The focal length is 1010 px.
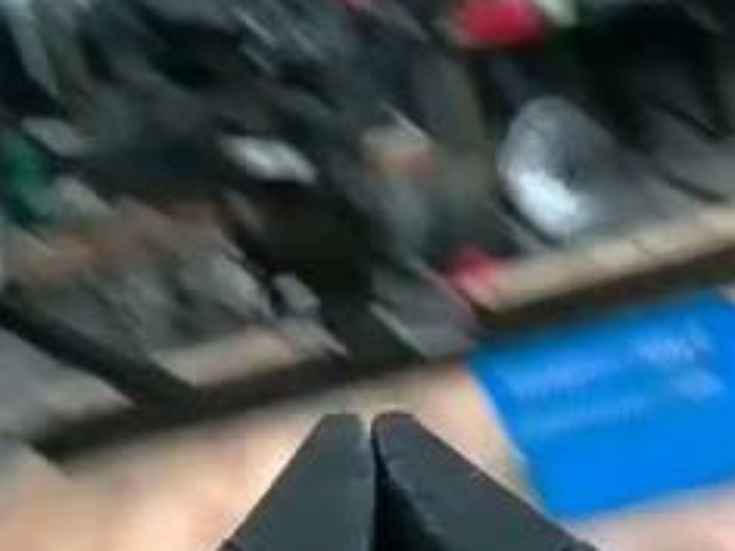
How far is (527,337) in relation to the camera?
2.498 feet

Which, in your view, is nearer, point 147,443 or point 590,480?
point 590,480

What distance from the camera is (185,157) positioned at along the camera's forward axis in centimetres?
56.0

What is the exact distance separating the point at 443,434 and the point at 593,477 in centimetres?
15.7

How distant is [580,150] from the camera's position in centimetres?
364.6

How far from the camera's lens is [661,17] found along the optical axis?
156.85 inches

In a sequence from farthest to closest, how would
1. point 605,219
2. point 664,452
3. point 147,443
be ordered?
point 605,219
point 147,443
point 664,452

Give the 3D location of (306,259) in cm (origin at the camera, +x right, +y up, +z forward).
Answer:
(-4.5, 1.1, 72.8)

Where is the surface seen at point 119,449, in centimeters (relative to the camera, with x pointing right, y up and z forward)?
(-18.7, -13.1, 74.7)

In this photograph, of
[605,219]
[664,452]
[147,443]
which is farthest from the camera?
[605,219]

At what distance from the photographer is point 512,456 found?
598mm

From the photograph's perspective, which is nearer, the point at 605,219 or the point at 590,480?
the point at 590,480

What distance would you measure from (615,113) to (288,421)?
3.499 meters

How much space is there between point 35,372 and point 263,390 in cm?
18.0

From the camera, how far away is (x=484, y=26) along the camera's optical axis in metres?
3.731

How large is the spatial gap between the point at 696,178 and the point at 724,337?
350.0 centimetres

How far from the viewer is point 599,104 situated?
13.007 feet

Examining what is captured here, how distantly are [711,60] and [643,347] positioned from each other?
3.773 m

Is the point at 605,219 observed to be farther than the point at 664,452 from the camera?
Yes

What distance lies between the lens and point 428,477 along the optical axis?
8.9 cm

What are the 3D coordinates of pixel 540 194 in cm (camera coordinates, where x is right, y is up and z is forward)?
(59.2, 28.0, 358.1)

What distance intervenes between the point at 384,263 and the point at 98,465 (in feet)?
0.846

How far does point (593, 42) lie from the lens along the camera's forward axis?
12.843ft
